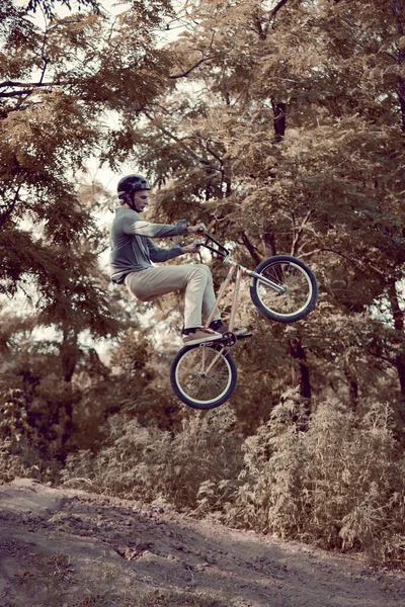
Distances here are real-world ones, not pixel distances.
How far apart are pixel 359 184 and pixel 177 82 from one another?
4.62 meters

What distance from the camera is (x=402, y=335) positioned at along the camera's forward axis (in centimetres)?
1306

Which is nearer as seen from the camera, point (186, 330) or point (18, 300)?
point (186, 330)

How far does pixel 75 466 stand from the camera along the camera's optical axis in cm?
1348

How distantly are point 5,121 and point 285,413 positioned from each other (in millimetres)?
6321

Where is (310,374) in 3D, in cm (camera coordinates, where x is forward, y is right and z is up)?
(1603, 239, -158)

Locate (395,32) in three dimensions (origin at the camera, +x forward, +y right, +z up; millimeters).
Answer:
(13984, 3727, 5234)

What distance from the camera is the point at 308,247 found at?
1459 cm

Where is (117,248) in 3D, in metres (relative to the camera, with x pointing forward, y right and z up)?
(6.23, -0.73, 0.47)

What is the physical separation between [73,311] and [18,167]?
2.16 m

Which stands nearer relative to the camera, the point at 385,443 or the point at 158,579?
the point at 158,579

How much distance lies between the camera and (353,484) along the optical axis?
1059cm

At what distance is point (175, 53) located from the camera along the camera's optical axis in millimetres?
11062

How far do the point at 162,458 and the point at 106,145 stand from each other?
16.6 feet

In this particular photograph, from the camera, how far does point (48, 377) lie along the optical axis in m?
17.2

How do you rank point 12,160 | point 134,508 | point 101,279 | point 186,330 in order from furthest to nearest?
point 101,279, point 134,508, point 12,160, point 186,330

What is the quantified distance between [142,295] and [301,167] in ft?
20.8

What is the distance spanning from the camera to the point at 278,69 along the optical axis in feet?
41.8

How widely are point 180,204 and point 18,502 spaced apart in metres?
6.13

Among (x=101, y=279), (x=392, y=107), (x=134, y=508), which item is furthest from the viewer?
(x=101, y=279)

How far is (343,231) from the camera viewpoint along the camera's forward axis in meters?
12.5

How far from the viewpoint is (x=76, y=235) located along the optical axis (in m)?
10.4
